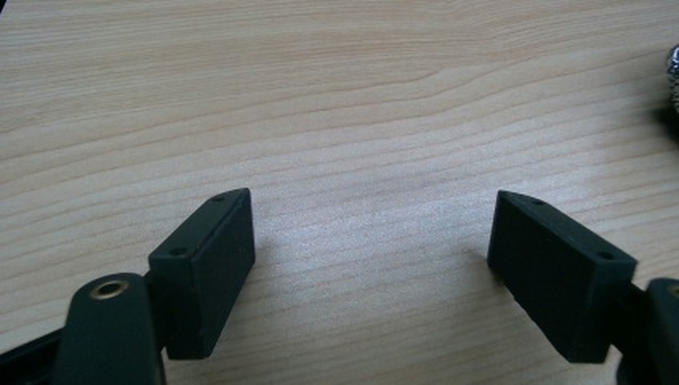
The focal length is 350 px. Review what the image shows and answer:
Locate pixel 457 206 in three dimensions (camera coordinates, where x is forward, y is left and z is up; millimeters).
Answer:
(116, -40, -5)

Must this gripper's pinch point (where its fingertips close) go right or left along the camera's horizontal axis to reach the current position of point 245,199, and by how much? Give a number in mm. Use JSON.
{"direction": "left", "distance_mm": 33}

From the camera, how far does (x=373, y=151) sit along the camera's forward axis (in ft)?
0.413

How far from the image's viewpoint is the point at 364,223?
0.113 meters

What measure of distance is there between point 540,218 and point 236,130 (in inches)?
4.03

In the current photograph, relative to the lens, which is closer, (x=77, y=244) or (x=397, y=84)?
(x=77, y=244)

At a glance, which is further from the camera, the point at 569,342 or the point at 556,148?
the point at 556,148

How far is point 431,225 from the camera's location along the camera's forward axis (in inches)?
4.44

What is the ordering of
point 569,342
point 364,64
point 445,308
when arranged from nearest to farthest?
1. point 569,342
2. point 445,308
3. point 364,64

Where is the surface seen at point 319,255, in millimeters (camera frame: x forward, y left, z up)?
(108, 6, -20)

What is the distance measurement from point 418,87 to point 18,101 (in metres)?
0.157

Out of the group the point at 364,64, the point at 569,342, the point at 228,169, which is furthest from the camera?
the point at 364,64

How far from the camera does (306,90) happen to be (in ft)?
0.456

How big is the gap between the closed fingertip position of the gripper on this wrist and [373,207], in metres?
0.004

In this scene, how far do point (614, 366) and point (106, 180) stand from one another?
0.512 feet

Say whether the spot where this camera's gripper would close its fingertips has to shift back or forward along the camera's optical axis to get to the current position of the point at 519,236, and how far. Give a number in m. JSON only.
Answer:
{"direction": "back", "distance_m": 0.032}

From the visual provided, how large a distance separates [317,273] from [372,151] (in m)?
0.048

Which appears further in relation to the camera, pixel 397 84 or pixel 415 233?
pixel 397 84

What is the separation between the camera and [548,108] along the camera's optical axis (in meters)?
0.136

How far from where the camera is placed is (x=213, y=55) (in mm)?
148

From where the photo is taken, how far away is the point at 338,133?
0.130 meters

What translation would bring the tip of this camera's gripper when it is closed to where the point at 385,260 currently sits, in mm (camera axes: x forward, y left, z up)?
(-5, -4, -15)

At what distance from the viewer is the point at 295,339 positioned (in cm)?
9.6

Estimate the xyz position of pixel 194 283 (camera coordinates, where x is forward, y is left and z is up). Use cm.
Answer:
(6.2, 2.6, -1.6)

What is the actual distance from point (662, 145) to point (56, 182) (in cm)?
21.9

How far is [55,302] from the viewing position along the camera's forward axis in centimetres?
9.9
